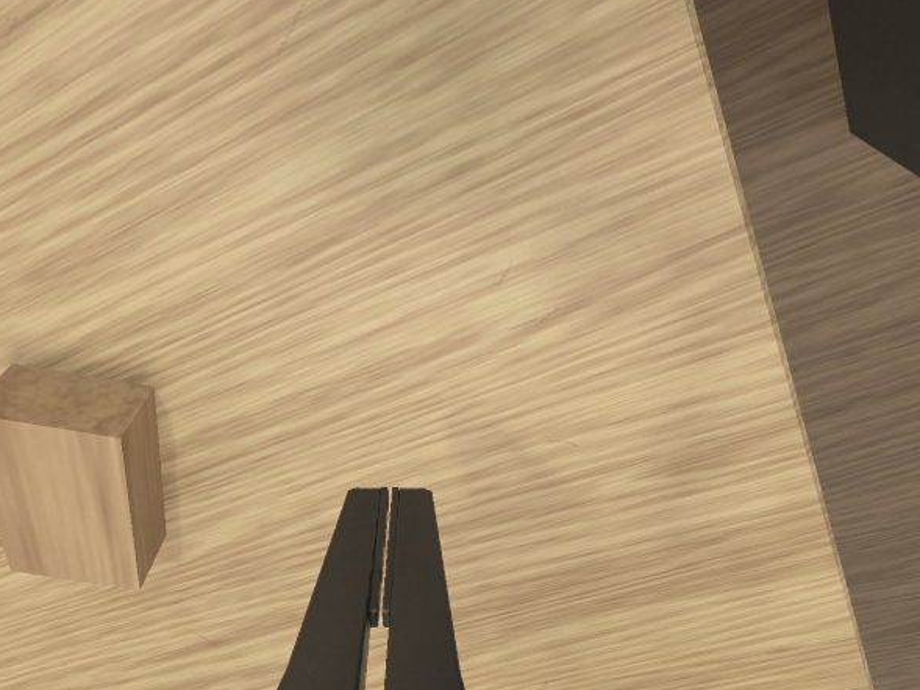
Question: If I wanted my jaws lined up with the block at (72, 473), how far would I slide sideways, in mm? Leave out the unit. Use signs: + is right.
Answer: -104

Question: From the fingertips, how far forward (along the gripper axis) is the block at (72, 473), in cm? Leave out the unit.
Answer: 5

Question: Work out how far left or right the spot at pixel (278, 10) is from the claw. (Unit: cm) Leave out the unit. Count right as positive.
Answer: -3

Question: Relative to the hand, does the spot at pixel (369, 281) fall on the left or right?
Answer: left

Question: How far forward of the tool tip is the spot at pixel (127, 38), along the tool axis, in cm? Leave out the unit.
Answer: 8

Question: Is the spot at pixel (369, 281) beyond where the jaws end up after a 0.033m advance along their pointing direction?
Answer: yep

